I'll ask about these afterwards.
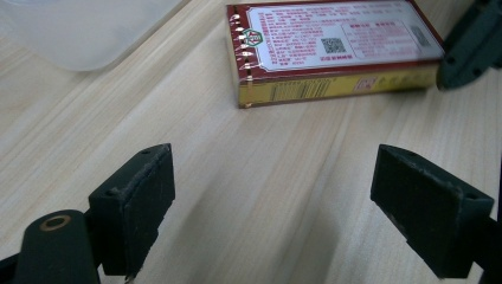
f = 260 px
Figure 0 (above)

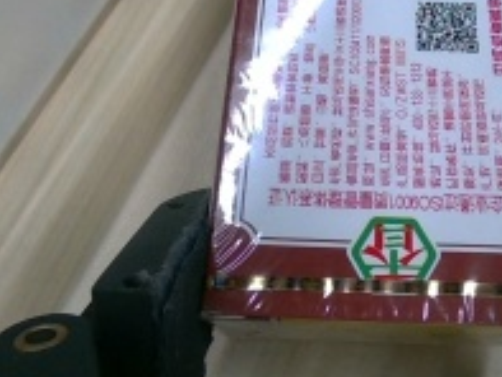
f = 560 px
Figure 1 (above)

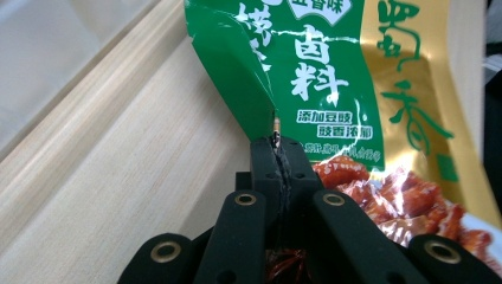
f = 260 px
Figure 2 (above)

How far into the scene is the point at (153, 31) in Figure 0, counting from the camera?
It's 6.6 inches away.

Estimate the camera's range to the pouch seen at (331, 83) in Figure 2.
Somewhere near 4.7 inches.

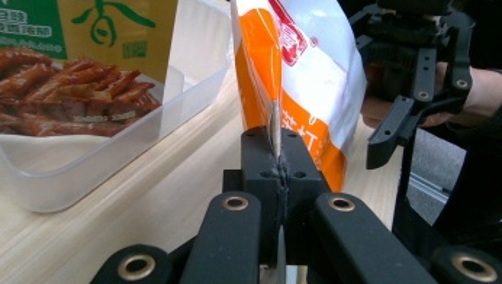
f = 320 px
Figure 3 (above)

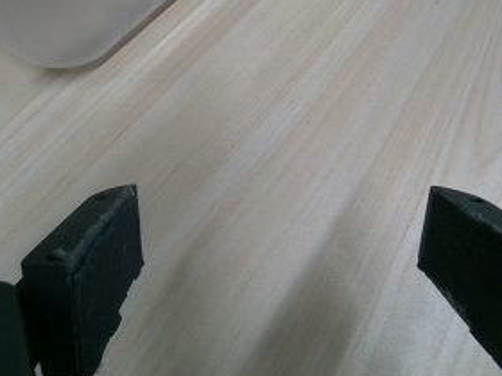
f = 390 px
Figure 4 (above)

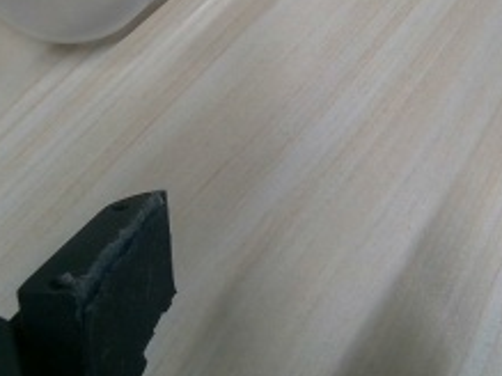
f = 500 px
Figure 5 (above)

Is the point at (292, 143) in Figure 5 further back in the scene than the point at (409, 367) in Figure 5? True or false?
True.

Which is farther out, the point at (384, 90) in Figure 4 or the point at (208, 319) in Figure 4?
The point at (384, 90) in Figure 4 is the more distant one.

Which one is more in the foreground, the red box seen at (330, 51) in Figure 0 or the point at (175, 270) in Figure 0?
That would be the point at (175, 270) in Figure 0.

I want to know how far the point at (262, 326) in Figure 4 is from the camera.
Somewhere near 4.7 inches.

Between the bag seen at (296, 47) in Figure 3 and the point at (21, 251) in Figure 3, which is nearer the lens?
Closer: the bag seen at (296, 47) in Figure 3

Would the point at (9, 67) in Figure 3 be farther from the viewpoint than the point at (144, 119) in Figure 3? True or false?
False.

